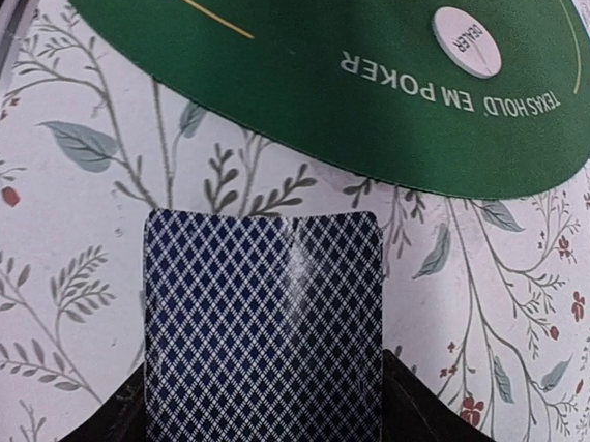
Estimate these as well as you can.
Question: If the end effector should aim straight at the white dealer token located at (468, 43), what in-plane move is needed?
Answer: Right: 0.109 meters; up: 0.092 meters

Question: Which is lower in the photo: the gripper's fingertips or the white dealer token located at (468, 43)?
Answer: The gripper's fingertips

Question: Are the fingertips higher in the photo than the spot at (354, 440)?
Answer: Yes

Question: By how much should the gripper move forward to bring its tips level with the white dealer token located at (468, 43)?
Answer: Around 0.114 meters

